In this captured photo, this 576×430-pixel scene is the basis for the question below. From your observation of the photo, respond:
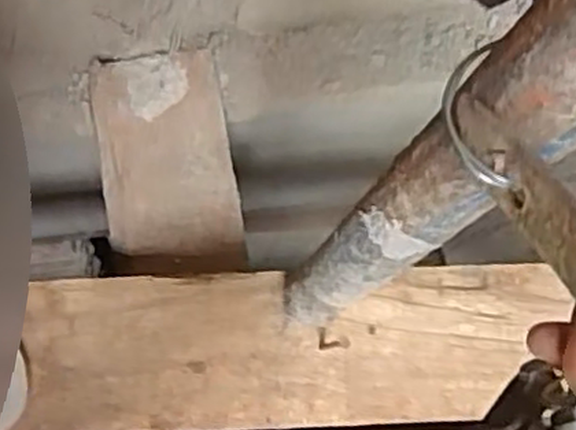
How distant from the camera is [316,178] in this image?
1.044m

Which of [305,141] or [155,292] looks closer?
[155,292]

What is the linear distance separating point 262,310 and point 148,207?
0.133 m

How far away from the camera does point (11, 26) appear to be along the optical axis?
61.0 centimetres

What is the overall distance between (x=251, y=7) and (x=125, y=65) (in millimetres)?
120

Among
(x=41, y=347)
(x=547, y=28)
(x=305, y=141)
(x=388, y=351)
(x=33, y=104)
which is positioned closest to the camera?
(x=547, y=28)

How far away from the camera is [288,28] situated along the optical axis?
68.6 cm

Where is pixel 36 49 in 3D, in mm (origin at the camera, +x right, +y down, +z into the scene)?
(-216, -142, 646)

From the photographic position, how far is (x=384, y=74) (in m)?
0.726

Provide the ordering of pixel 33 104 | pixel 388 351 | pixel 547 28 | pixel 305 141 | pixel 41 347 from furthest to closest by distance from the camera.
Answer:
1. pixel 305 141
2. pixel 33 104
3. pixel 388 351
4. pixel 41 347
5. pixel 547 28

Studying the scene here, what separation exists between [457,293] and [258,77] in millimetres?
247

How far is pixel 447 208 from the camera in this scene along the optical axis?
327mm

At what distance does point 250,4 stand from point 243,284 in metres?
0.230

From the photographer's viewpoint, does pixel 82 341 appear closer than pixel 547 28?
No

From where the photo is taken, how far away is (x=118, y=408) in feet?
1.857

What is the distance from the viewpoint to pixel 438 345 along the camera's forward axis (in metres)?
0.625

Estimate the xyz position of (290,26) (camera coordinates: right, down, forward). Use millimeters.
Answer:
(1, -164, 684)

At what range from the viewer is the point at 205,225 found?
0.653 m

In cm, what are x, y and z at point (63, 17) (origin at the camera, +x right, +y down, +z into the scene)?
(-17.9, -15.9, 60.3)

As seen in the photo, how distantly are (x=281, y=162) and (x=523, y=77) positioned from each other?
2.362 feet

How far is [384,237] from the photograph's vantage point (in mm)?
383

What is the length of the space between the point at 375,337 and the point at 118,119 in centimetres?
27.3

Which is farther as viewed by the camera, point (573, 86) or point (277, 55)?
point (277, 55)
